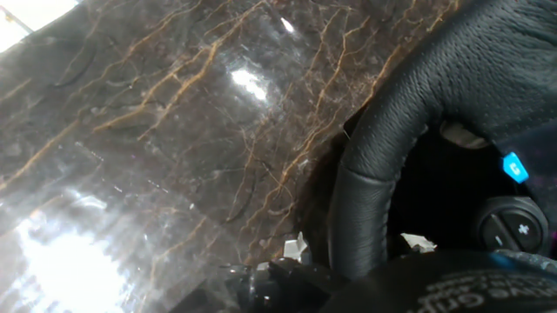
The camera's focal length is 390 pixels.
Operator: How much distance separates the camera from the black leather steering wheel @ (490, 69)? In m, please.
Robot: 0.165
